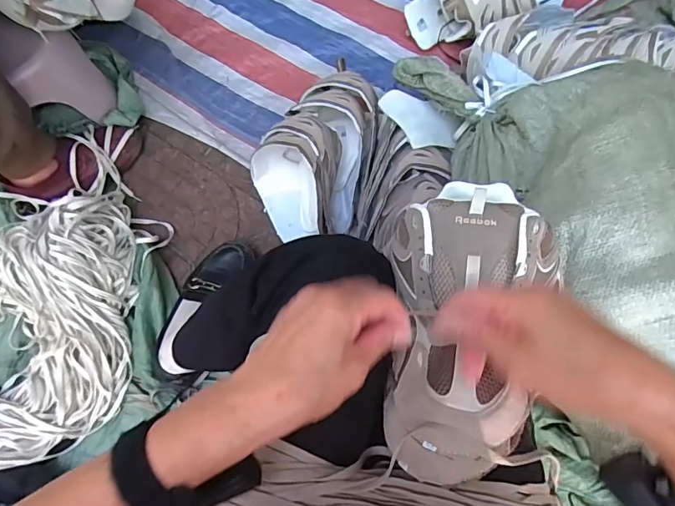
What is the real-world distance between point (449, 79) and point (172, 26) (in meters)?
0.60

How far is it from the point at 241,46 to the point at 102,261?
49.8 centimetres

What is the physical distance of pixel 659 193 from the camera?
471 millimetres

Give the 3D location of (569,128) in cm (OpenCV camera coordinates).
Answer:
(27.7, -14.9, 55.7)

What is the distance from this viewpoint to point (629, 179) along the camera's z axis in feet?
1.57

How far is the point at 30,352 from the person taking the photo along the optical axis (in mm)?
770

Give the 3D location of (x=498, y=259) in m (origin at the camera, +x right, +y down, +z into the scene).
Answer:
(0.133, 0.005, 0.387)

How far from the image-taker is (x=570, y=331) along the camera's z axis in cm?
25.5

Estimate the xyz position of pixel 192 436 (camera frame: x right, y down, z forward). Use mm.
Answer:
(-79, 100, 254)

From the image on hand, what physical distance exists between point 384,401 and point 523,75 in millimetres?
589

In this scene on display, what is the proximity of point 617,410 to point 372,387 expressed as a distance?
218mm

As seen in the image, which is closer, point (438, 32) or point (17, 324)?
point (17, 324)

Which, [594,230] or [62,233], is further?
[62,233]

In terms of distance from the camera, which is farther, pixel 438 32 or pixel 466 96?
pixel 438 32

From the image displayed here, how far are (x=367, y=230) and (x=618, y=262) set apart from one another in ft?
1.20

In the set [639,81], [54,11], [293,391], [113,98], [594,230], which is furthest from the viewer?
[113,98]

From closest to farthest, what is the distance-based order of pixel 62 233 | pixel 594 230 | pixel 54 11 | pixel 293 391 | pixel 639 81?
pixel 293 391, pixel 594 230, pixel 639 81, pixel 54 11, pixel 62 233

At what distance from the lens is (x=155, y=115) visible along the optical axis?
88.2cm

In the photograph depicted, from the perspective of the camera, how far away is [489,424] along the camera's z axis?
34.9 cm

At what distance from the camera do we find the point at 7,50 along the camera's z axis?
770 millimetres

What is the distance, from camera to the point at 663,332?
1.487ft

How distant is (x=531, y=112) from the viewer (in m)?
0.59

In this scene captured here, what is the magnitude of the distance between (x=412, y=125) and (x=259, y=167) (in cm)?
28.0
